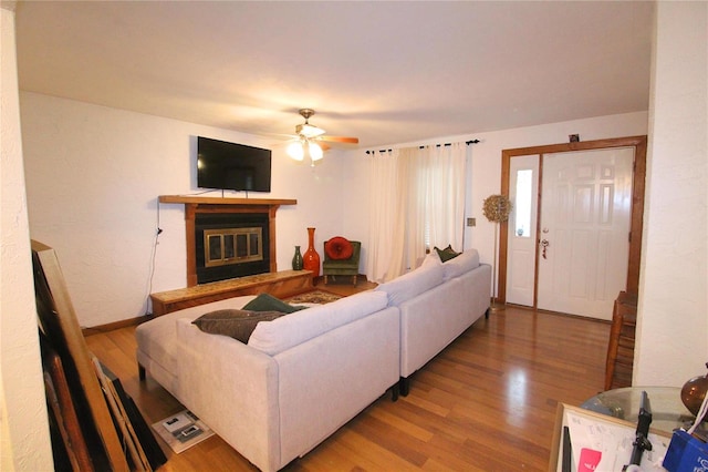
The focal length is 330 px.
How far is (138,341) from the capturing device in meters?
2.55

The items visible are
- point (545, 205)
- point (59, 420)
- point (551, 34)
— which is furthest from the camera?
point (545, 205)

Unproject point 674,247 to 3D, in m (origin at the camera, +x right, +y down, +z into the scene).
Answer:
(1.48, 0.05, 1.51)

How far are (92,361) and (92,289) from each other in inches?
92.8

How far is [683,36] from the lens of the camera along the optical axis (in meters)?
1.46

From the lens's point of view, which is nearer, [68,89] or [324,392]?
[324,392]

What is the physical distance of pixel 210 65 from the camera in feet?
8.17

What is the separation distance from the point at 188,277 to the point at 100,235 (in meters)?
1.07

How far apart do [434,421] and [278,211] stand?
3.98 meters

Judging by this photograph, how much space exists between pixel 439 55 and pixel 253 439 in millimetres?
2599

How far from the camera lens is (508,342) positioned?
336 cm

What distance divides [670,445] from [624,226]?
149 inches

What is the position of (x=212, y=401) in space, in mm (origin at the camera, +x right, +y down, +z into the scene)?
(-779, 914, 1814)

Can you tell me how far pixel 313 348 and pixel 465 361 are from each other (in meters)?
1.81

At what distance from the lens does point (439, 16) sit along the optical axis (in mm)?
1836

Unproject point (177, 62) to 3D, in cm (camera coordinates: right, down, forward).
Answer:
(-131, -128, 243)

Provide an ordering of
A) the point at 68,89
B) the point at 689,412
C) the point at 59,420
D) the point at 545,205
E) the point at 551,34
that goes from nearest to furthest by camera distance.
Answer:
1. the point at 689,412
2. the point at 59,420
3. the point at 551,34
4. the point at 68,89
5. the point at 545,205

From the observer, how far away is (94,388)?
1.58 m

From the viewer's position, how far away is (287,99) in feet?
10.6

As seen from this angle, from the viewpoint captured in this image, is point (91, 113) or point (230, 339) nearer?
point (230, 339)

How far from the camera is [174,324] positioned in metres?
2.48

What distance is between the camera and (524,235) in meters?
4.47

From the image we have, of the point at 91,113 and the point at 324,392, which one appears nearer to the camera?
the point at 324,392
